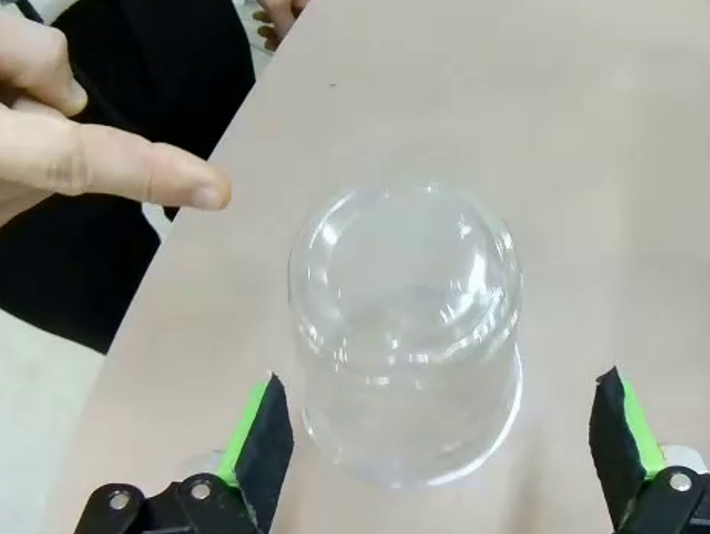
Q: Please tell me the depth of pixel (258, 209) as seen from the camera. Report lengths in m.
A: The depth is 0.273 meters.
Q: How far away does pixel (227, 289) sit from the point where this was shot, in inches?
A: Around 10.0 inches.
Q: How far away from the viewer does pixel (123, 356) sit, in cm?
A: Pixel (123, 356) sits about 24.4 centimeters away.
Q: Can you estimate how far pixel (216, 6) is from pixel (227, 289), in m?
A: Around 0.280 meters.
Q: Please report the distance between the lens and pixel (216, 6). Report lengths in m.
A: 0.415 meters, roughly.
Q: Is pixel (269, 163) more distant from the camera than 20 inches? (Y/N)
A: N
